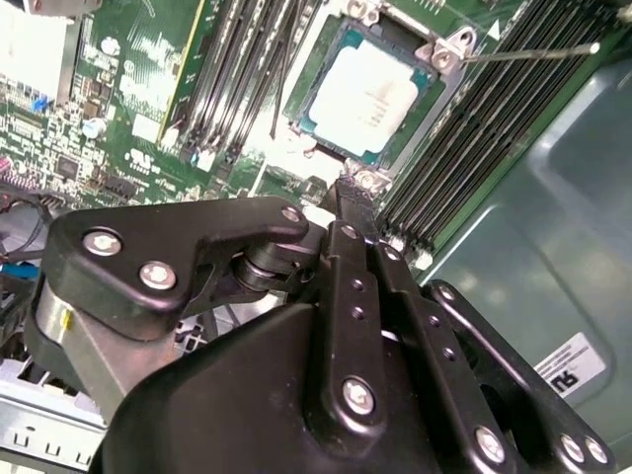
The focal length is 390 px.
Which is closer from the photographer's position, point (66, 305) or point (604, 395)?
point (66, 305)

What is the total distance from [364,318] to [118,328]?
0.155 ft

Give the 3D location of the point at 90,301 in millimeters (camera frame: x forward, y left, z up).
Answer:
(67, 39, -12)

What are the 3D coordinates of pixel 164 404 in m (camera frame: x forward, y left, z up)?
(0.054, 0.021, -0.024)

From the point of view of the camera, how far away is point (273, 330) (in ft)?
0.25

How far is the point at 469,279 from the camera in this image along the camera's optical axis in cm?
21.1

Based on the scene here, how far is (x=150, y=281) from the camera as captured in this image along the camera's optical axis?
6.9 cm

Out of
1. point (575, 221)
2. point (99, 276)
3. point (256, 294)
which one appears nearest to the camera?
point (99, 276)

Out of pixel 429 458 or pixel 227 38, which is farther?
pixel 227 38

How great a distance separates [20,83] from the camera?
0.658ft

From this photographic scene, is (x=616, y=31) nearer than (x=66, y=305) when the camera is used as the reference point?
No

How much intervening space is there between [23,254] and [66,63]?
12.0cm

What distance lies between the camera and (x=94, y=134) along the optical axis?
207mm

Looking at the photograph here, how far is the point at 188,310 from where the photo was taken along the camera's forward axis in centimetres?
9.3

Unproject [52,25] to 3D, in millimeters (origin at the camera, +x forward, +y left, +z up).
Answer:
(179, 121, 97)

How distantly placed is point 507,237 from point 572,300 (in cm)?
5.5

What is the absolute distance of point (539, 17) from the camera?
173mm

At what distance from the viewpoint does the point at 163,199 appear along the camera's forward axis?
0.24 m

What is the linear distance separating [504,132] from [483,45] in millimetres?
45

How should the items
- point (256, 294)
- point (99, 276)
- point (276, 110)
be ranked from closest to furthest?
1. point (99, 276)
2. point (256, 294)
3. point (276, 110)

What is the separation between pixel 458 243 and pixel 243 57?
0.516 ft

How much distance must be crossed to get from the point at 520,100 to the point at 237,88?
14.1 cm

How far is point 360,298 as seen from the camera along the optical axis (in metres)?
0.09
